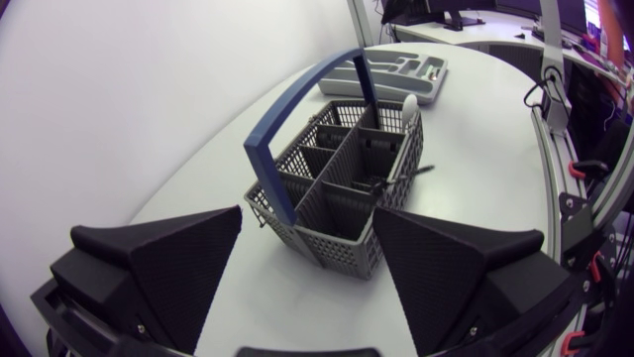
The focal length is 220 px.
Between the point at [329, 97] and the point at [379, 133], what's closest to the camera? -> point at [379, 133]
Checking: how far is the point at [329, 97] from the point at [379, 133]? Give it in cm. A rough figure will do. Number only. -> 39
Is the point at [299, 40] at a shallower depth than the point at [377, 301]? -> Nope
